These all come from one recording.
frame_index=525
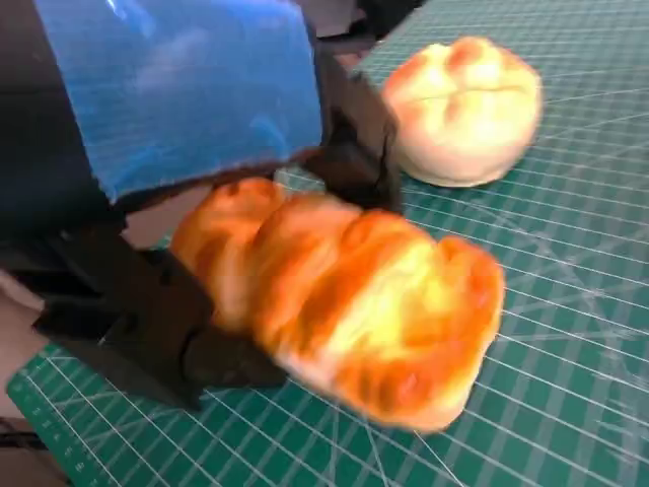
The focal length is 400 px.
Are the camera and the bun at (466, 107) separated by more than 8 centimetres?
yes
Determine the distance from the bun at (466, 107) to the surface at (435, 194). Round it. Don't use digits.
four centimetres
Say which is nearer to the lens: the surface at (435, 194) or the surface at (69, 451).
the surface at (69, 451)
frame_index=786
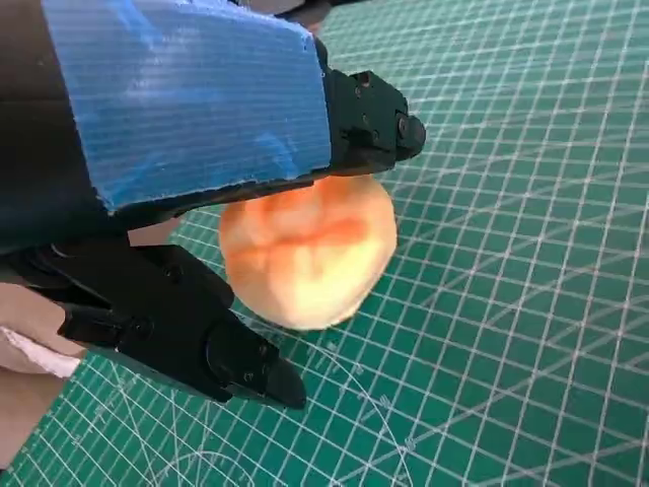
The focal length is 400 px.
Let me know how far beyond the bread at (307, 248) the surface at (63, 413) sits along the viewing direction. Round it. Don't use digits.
six centimetres
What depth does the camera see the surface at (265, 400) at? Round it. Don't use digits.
eleven centimetres
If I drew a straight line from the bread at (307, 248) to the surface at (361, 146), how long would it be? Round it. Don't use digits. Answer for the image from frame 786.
five centimetres
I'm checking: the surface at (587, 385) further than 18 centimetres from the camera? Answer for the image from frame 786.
no
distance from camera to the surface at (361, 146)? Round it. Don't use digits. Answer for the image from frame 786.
eleven centimetres
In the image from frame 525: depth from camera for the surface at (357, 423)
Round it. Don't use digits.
thirteen centimetres
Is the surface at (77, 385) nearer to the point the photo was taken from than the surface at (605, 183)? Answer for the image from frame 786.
no
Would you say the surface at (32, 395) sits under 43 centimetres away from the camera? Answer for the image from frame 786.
no
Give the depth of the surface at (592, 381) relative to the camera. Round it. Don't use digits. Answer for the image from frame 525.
twelve centimetres
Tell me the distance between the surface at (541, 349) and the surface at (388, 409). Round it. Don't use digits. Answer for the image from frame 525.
seven centimetres
